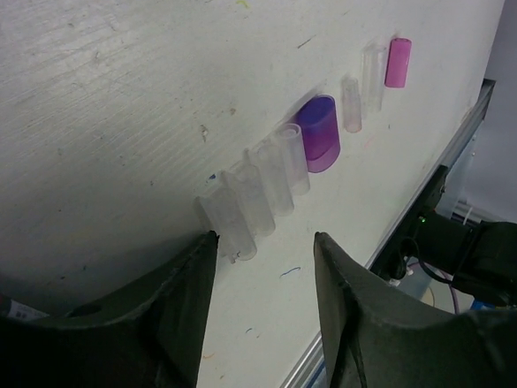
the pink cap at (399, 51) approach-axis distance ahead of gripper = 127 millimetres.
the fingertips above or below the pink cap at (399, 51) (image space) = Below.
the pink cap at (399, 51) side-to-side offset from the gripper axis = Right: 81 millimetres.
